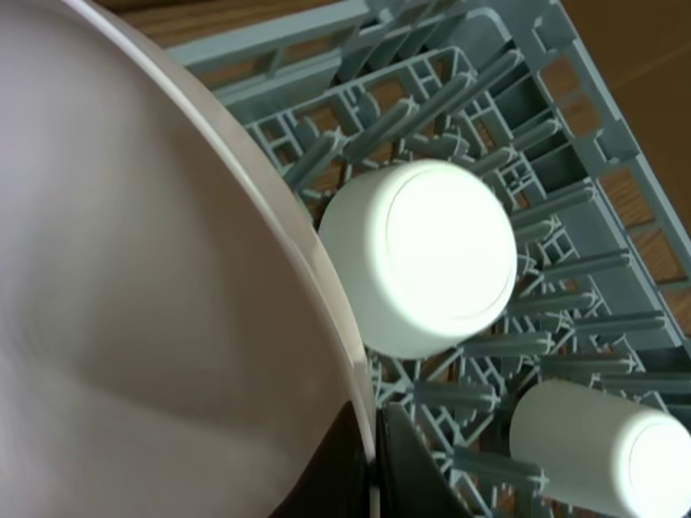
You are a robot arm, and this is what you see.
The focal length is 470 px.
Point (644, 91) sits 0.440 m from the camera.
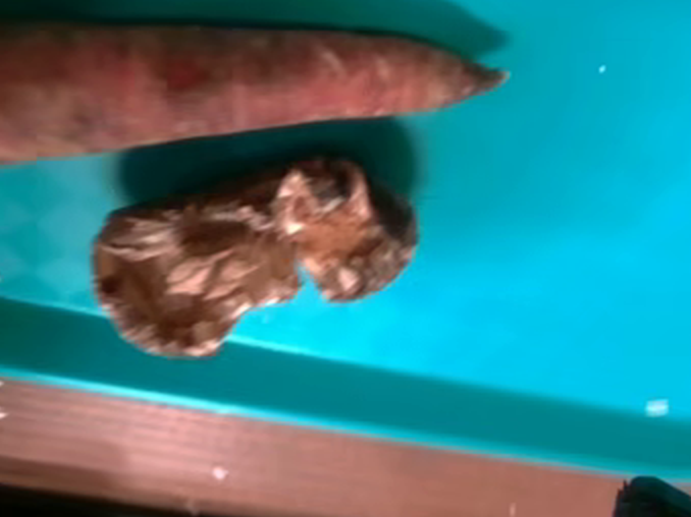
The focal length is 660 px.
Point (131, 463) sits 0.235 m from the camera.
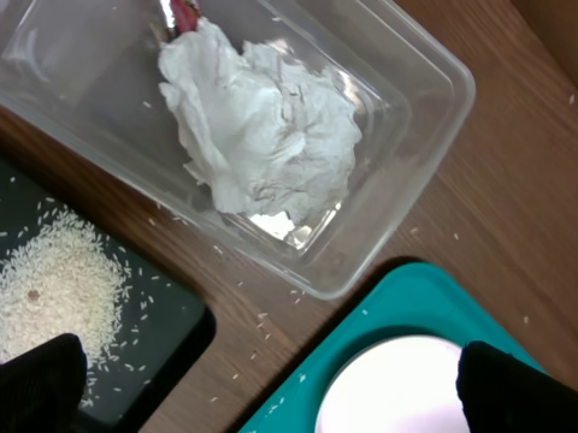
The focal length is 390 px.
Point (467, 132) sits 0.386 m from the camera.
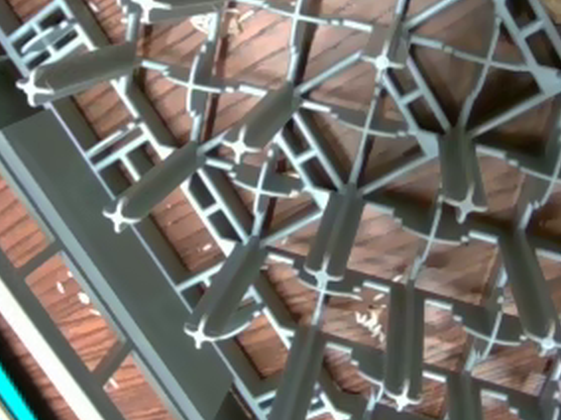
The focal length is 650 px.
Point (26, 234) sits 0.349 m from the camera.
